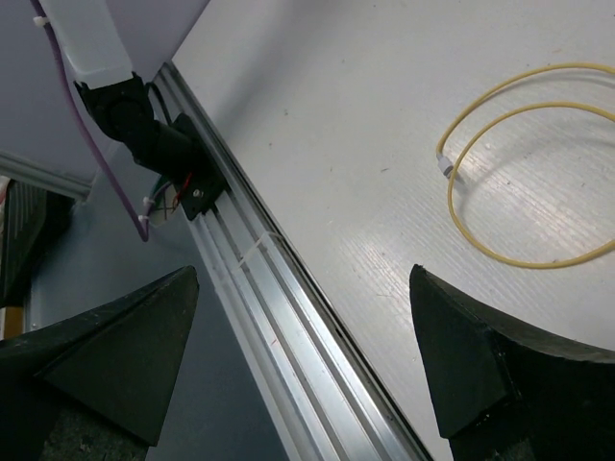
### Does the camera see point column 340, row 145 at a greater distance than point column 119, row 366? Return a boolean.
true

### Does the camera see point column 340, row 408 at a greater distance than point column 40, row 145? Return a boolean.
false

### Does the camera see point column 110, row 254 at a greater distance than point column 292, row 281? Return a boolean.
true

### what depth is point column 211, row 31 at
Use mm.
Roughly 621mm from the viewpoint.

### Taking depth into account, what's the distance between point column 110, row 254 and point column 40, row 145, in mm?
I get 259mm.

### Find the real distance, not the image one, between point column 340, row 408 and point column 292, row 281. Use mm.
That's roughly 115mm.

